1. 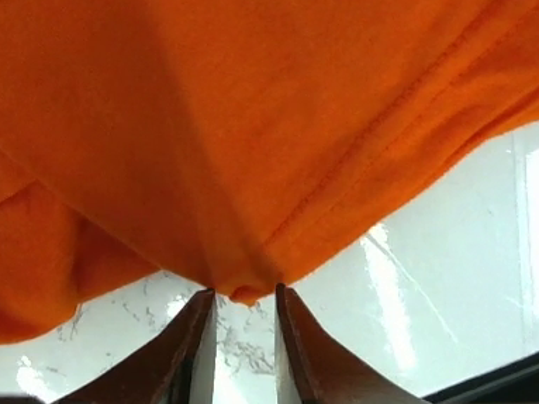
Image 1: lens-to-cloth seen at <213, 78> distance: 118 mm.
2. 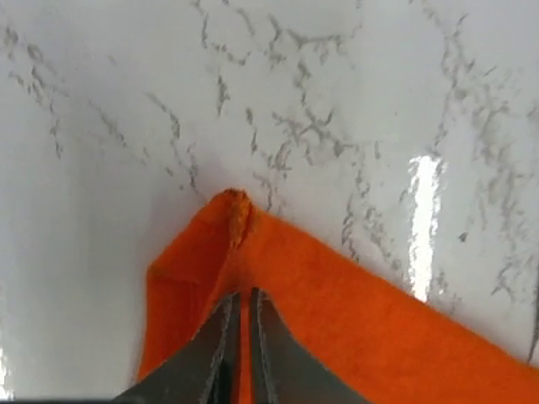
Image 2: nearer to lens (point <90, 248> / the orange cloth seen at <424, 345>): Point <90, 248>.
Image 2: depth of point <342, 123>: 166 mm.
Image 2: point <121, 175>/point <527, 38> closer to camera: Point <121, 175>.
